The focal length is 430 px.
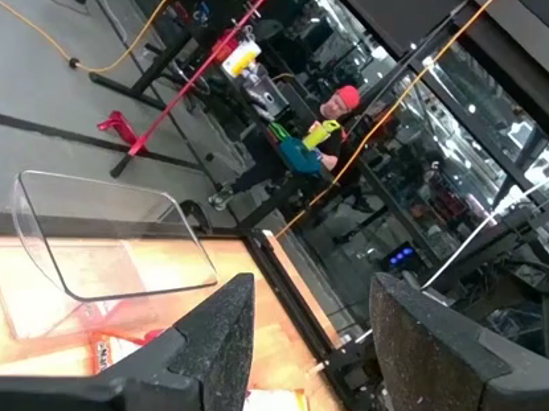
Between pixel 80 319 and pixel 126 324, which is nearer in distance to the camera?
pixel 80 319

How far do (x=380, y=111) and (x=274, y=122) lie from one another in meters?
1.312

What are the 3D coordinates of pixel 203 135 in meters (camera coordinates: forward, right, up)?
(3.465, -0.578, 0.564)

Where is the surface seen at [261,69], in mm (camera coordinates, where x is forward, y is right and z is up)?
(2392, -75, 756)

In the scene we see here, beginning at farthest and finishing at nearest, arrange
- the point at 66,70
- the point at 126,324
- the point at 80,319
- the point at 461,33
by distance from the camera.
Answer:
the point at 461,33 > the point at 66,70 > the point at 126,324 > the point at 80,319

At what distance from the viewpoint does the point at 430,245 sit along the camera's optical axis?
3.349 metres

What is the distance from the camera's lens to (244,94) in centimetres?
225.2

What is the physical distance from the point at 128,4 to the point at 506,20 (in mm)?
3055

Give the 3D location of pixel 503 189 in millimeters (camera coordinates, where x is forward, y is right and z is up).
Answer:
(3157, 1685, 116)

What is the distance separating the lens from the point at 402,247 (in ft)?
11.321

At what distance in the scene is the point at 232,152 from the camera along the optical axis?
371.5 cm

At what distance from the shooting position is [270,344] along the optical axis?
753 mm

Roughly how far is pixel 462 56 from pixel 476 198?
107.6 centimetres

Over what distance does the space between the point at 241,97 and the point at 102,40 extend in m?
1.578

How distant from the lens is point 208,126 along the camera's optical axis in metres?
3.716

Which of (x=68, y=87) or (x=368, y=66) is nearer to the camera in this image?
(x=68, y=87)

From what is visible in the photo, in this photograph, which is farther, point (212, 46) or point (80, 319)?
point (212, 46)

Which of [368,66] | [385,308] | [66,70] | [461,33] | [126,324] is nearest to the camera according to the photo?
[385,308]

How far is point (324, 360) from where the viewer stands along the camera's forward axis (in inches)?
33.04

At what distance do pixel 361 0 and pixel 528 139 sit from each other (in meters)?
1.594

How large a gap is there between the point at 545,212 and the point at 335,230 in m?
1.524

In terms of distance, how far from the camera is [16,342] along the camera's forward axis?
403 millimetres

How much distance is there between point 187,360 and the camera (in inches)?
2.44
